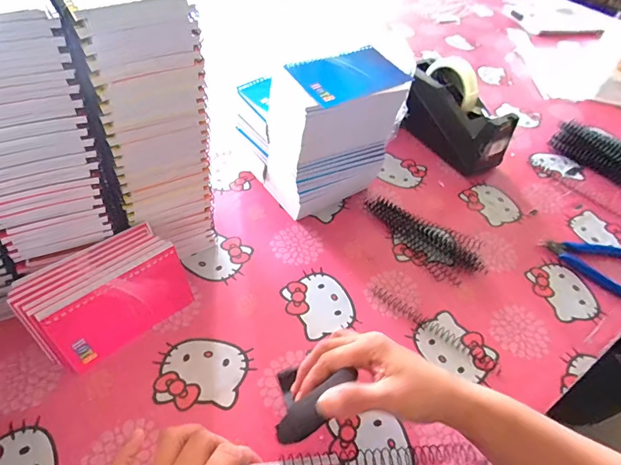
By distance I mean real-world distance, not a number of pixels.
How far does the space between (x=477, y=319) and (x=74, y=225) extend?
0.438 m

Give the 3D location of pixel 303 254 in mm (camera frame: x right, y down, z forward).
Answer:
(-10, 28, 499)

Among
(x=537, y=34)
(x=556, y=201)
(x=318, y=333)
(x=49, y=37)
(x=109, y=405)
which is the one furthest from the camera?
(x=537, y=34)

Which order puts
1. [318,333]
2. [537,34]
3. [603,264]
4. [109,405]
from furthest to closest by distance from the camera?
[537,34]
[603,264]
[318,333]
[109,405]

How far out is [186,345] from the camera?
0.403 metres

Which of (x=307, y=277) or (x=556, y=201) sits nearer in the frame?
(x=307, y=277)

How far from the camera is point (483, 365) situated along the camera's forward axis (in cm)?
43.0

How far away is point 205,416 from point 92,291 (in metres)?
0.154

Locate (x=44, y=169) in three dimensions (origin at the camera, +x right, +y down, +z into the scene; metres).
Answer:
(-0.222, -0.052, 0.316)

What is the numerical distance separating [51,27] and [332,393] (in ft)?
1.033

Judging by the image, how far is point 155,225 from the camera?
418 mm

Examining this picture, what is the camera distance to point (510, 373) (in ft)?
1.407

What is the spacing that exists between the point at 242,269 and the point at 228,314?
62 millimetres

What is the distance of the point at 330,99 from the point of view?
41.5 centimetres

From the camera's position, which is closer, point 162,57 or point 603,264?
point 162,57

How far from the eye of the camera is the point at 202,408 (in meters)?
0.366

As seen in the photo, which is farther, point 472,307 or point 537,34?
point 537,34

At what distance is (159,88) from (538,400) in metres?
0.466

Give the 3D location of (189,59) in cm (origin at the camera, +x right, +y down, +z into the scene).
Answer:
(-10.0, -14.3, 32.1)

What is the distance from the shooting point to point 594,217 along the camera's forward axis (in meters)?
0.601

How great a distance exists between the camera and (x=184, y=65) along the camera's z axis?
12.73 inches

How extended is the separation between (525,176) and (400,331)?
37.9 cm

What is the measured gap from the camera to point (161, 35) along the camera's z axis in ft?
0.980
